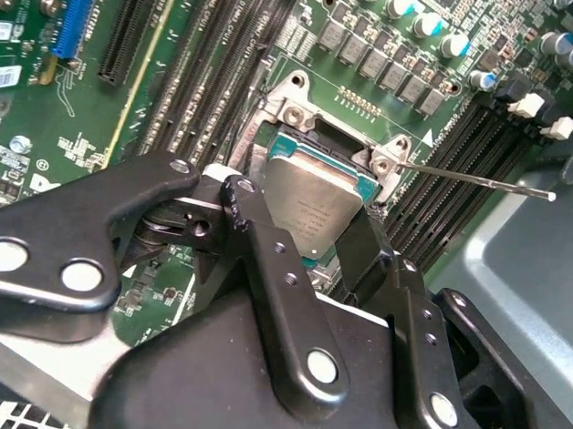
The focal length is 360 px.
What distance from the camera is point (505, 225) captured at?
0.181 m

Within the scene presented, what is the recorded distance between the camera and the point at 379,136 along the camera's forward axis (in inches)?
6.49

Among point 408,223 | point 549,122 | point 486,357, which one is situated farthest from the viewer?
point 408,223

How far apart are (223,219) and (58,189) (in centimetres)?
4.4

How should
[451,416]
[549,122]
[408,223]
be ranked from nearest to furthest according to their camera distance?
[451,416] < [549,122] < [408,223]

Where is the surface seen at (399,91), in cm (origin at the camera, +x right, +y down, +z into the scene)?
(4.8, -5.2, 15.3)

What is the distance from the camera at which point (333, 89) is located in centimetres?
15.5

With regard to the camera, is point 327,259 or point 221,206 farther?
point 327,259

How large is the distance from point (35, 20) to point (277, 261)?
112 mm

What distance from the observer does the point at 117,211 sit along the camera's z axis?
76 millimetres

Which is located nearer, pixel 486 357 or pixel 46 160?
pixel 486 357

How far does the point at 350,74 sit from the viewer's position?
15.3 centimetres

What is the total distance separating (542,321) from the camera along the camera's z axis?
0.469ft

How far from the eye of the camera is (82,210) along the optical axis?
7.1 centimetres

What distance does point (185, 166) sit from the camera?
4.17 inches

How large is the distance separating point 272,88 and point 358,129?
0.140ft

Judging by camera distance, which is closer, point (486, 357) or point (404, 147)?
point (486, 357)

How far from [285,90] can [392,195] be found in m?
0.073

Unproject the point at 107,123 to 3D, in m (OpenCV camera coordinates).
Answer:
(-0.078, -0.040, 0.155)

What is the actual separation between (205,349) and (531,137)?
16.5cm

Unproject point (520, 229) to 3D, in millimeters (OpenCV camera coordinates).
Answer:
(112, 7, 172)

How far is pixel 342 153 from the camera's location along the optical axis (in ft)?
0.545

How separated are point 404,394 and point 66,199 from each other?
0.251 ft
